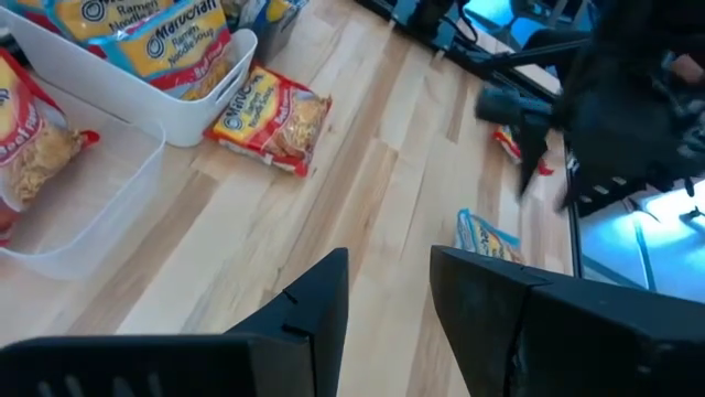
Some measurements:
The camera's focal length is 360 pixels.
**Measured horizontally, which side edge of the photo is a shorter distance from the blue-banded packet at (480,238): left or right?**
Right

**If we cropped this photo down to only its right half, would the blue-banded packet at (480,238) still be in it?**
Yes

